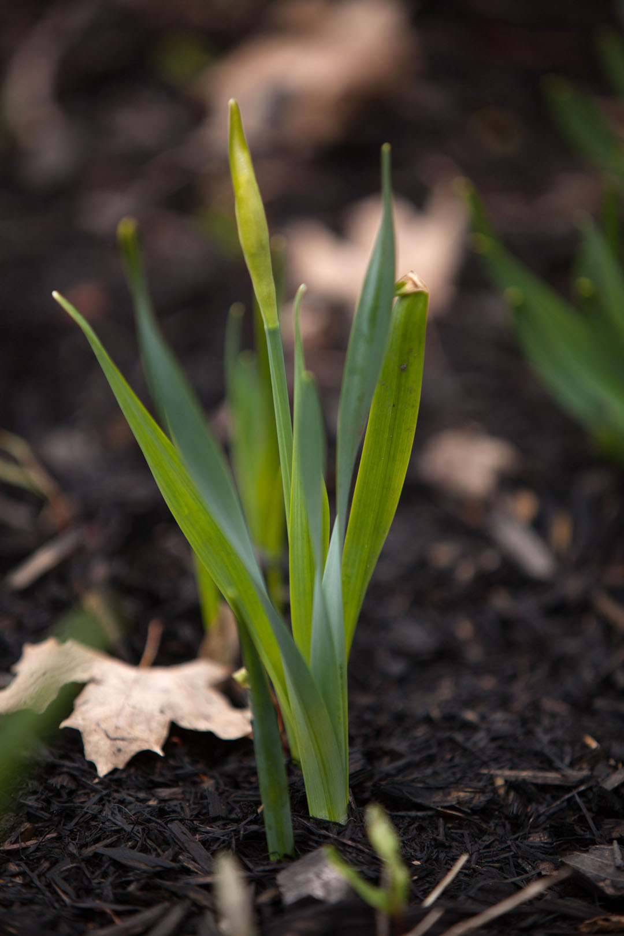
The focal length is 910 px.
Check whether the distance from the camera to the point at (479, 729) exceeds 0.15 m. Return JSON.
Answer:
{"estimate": true}
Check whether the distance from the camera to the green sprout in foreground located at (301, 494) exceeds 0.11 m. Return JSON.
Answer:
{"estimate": true}
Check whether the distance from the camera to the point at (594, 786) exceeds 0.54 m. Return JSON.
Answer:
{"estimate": false}
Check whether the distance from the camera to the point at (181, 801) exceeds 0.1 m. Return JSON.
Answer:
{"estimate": true}
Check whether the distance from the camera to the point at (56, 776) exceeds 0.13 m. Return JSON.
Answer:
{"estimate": true}
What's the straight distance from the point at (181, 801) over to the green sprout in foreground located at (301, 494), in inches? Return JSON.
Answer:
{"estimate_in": 3.8}
